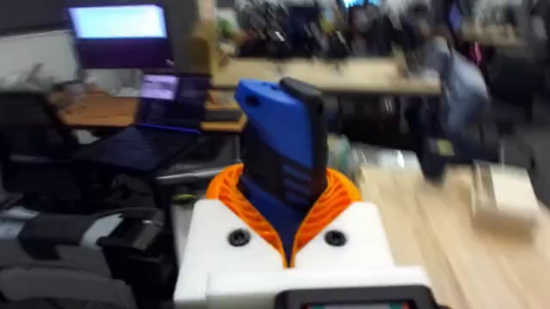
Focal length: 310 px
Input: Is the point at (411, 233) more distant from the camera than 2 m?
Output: No.
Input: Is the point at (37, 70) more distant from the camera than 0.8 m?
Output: Yes.
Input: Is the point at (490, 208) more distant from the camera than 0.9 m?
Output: No.
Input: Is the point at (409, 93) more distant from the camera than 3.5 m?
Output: No.
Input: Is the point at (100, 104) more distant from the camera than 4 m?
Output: No.
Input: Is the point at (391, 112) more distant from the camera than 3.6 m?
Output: No.
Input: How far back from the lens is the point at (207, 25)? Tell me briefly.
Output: The depth is 2.37 m.
